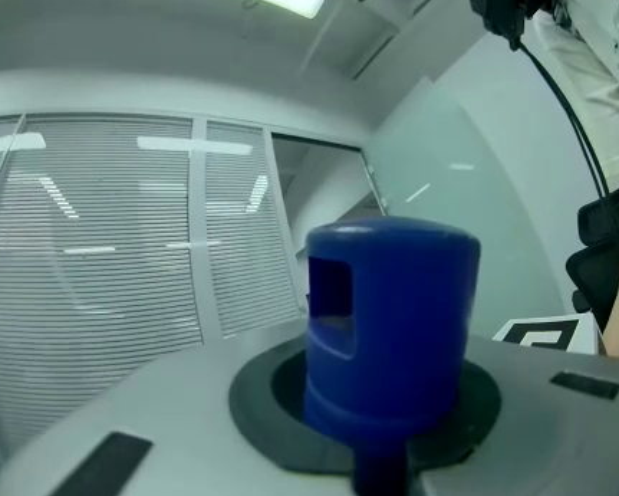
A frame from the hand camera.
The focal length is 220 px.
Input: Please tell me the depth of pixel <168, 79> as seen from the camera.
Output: Approx. 127.9cm.
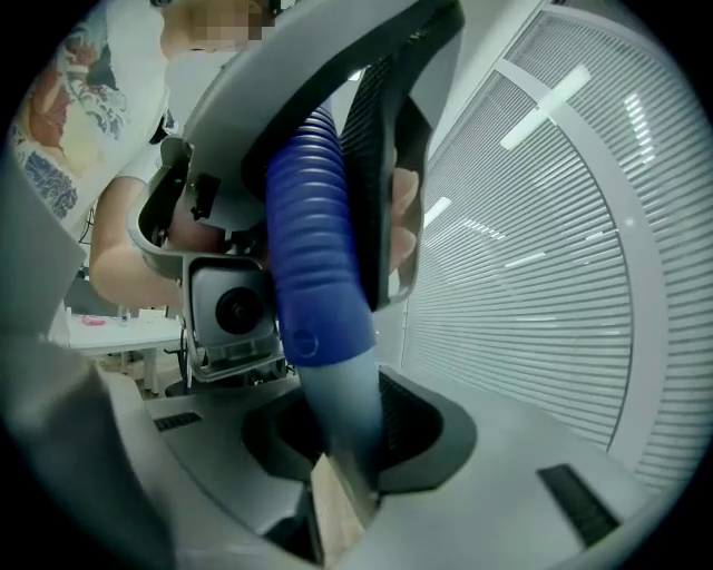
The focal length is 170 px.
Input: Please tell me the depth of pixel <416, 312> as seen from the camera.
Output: Approx. 125.5cm.
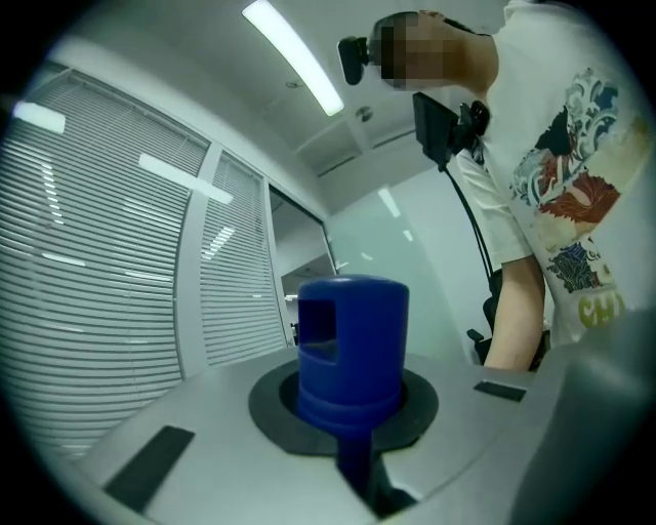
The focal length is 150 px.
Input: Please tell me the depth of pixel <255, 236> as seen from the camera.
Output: Approx. 91.2cm.
